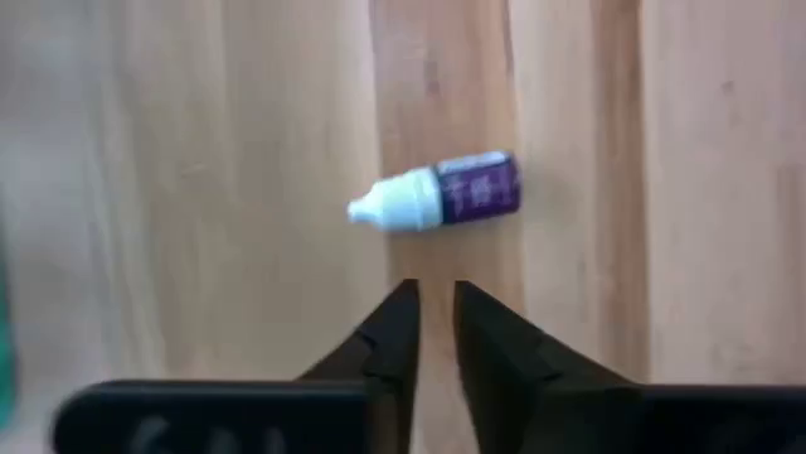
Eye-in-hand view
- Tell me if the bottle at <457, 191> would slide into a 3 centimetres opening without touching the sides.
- Yep.
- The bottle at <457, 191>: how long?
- 5.4 centimetres.
